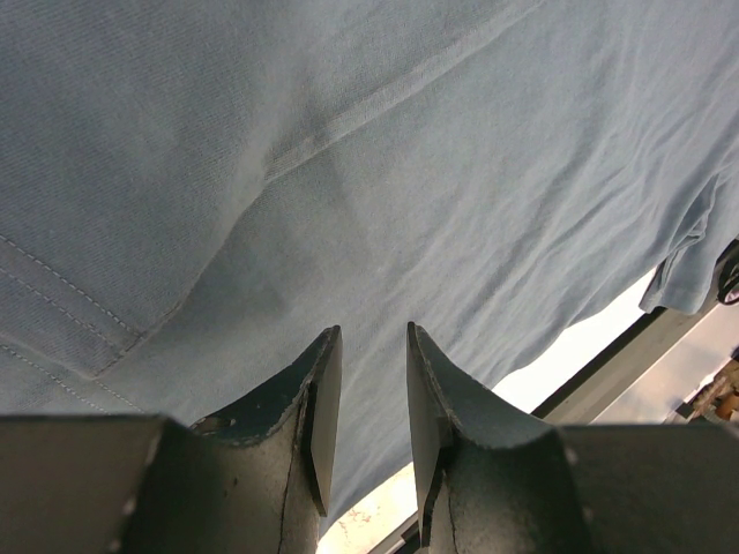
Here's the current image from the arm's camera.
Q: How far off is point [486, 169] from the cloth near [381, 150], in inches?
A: 2.2 in.
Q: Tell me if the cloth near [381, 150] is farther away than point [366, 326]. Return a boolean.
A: False
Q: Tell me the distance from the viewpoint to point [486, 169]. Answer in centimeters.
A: 18.7 cm.
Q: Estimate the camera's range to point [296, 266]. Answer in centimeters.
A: 15.7 cm.
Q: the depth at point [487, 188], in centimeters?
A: 19.4 cm.
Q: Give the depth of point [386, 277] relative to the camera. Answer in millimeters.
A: 187 mm.
